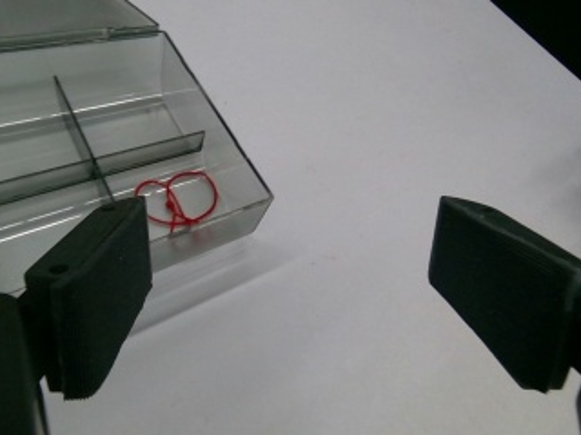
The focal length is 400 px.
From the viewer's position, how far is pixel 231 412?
16.9cm

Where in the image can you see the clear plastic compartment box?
[64,173]

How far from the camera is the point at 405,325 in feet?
0.722

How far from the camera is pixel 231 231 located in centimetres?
18.6

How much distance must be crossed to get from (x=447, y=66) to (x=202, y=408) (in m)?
0.360

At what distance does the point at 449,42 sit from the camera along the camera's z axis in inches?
15.97

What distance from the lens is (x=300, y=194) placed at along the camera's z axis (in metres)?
0.243

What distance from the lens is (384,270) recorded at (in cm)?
23.4

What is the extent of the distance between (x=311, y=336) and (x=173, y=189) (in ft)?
0.354

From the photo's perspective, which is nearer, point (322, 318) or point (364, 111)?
point (322, 318)

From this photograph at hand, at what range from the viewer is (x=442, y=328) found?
0.745 ft

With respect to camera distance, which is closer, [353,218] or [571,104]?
[353,218]

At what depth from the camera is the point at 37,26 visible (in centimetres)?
23.6

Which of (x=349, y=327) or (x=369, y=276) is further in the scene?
(x=369, y=276)

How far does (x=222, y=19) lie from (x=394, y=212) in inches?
7.87

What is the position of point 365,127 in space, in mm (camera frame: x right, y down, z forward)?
(55, -66, 295)

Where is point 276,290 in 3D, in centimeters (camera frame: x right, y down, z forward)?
(-0.7, 3.8, 20.6)

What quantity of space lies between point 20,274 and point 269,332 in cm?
11.7
